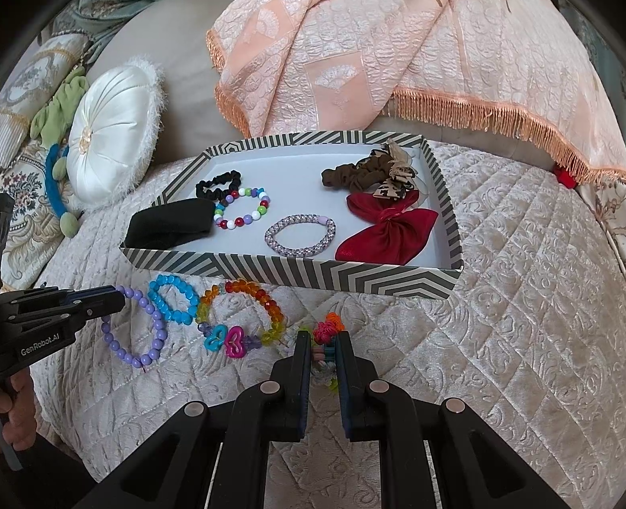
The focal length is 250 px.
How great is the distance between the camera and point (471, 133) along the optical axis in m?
0.316

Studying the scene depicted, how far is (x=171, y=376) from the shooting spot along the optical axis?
0.148 m

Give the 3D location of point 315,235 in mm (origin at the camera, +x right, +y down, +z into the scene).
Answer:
(3, -17, 222)

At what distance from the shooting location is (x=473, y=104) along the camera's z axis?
26.7cm

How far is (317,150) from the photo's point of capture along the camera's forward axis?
0.328 metres

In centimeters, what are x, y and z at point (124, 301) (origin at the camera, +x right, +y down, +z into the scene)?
(-16.5, 3.7, 16.6)

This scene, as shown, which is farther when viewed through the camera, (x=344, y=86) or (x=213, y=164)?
(x=213, y=164)

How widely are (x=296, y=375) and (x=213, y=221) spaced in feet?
0.743

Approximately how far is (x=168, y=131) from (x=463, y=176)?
62.3 centimetres

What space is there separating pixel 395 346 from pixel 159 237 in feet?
0.817

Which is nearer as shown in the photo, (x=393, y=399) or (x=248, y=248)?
(x=393, y=399)

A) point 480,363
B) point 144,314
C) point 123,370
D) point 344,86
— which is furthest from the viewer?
point 344,86

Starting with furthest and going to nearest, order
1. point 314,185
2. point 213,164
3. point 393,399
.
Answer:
point 213,164 → point 314,185 → point 393,399

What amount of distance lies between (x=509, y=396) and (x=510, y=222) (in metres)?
0.182

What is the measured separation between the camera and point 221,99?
1.189 ft

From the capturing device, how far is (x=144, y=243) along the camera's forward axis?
223mm

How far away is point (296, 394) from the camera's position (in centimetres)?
7.1

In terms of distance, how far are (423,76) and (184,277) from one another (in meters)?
0.409

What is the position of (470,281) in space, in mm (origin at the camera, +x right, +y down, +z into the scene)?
(126, 19, 167)

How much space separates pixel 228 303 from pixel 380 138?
271mm

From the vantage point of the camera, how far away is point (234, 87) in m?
0.353

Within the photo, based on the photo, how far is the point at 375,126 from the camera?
36.0 cm

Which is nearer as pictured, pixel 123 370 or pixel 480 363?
pixel 480 363
